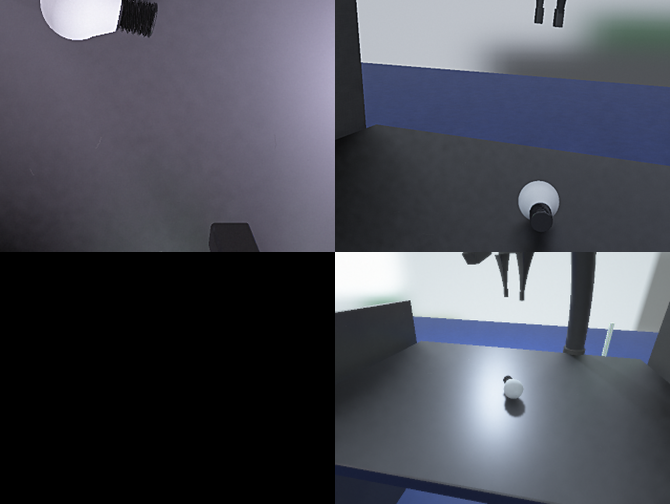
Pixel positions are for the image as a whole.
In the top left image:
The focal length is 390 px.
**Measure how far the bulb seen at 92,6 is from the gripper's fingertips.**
19.3 centimeters

